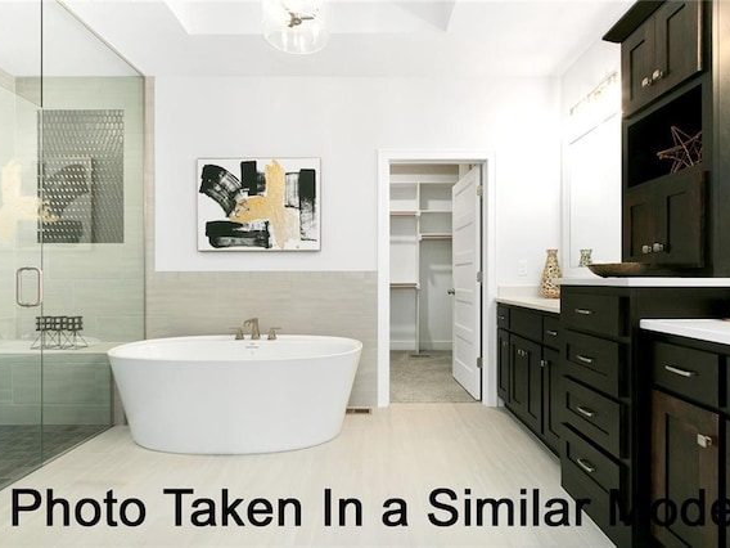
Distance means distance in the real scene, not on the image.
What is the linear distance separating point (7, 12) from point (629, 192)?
11.0 feet

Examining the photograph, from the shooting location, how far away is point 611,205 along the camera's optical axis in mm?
2998

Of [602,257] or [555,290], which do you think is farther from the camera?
[555,290]

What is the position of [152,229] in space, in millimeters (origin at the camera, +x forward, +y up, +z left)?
(3800, 354, 1693)

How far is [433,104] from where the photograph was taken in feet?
12.5

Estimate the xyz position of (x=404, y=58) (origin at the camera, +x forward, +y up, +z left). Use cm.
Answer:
(346, 158, -29)

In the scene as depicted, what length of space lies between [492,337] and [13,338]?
3.18 m

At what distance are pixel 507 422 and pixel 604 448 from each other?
63.4 inches

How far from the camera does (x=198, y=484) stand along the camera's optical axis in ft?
8.04

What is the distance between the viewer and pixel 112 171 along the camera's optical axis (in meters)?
3.42

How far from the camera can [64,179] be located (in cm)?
295

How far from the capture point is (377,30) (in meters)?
3.11

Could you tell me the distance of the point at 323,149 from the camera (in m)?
3.80

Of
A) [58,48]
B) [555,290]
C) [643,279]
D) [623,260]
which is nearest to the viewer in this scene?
[643,279]

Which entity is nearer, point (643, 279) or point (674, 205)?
point (643, 279)

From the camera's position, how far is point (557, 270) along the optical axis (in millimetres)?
3667

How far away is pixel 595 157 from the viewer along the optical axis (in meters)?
3.20

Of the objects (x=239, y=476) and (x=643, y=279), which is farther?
(x=239, y=476)

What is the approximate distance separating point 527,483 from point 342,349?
1548mm

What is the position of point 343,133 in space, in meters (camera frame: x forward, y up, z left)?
(3.80, 1.13, 0.17)

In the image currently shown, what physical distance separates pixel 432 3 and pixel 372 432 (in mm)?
2881

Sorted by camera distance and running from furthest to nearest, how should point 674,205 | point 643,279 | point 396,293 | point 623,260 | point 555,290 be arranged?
point 396,293 > point 555,290 > point 623,260 > point 674,205 > point 643,279

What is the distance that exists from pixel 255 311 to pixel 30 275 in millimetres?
1529
